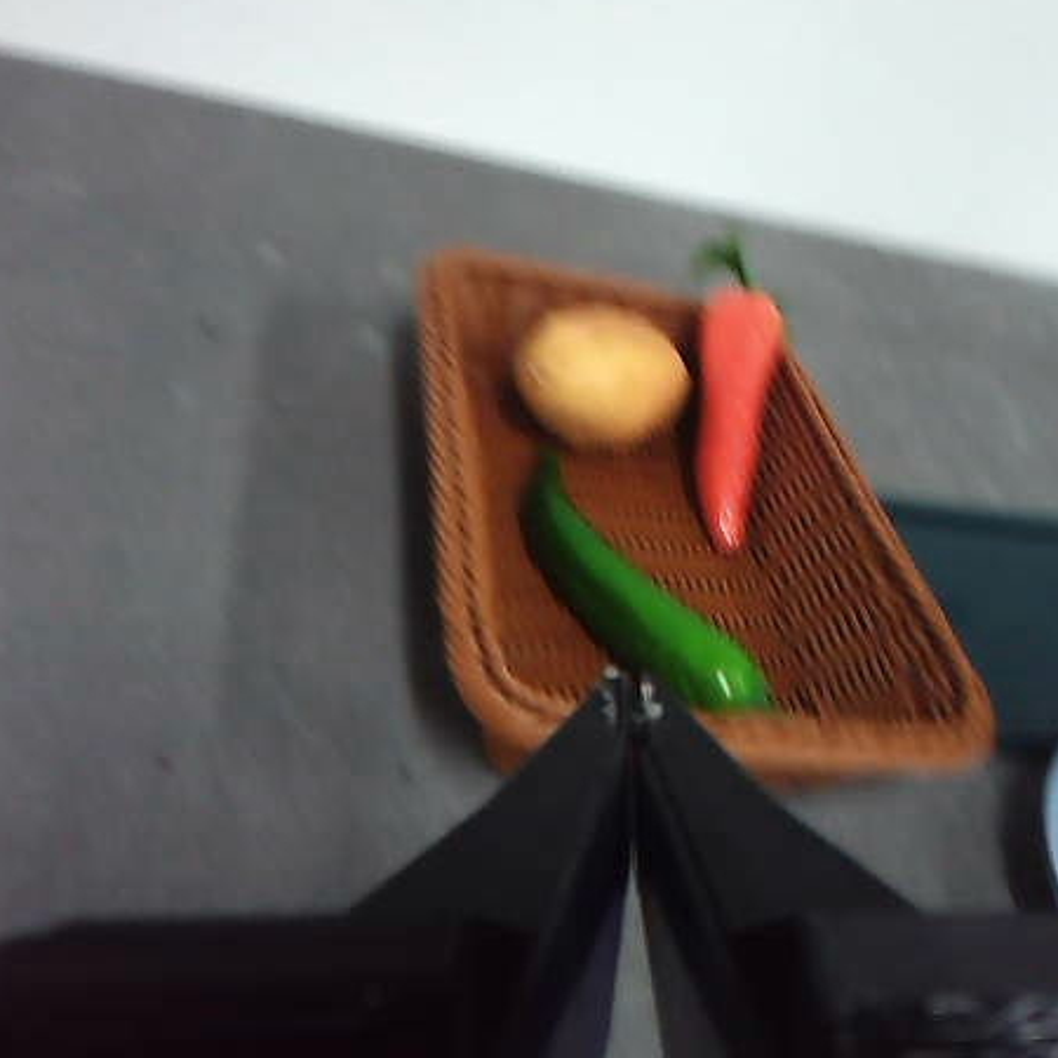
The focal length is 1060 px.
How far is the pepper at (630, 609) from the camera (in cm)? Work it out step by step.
Physical size: about 3.2 cm
Edges: (598, 641), (657, 584)
Size in the image = sqrt((657 - 598)^2 + (641 - 584)^2) = 82 px
Depth = focal length * physical size / size in the image = 1060 * 3.2 / 82 = 41.4 cm
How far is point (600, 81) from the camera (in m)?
0.757
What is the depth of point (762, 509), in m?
0.500
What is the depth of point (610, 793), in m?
0.107
